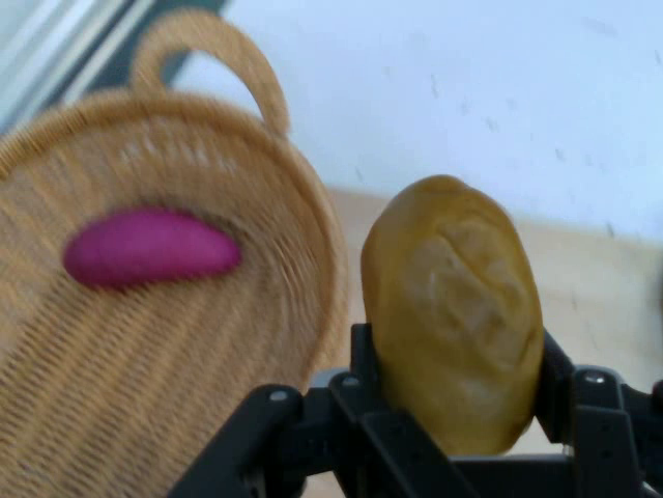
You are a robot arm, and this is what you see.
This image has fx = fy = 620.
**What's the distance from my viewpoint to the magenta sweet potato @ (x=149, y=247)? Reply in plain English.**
Roughly 40.0 centimetres from the viewpoint.

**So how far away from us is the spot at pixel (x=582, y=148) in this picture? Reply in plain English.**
The spot at pixel (x=582, y=148) sits about 46.1 centimetres away.

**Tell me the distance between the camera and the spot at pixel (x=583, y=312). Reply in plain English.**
41.0 centimetres or so.

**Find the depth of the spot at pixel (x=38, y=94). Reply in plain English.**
The spot at pixel (x=38, y=94) sits about 52.8 centimetres away.

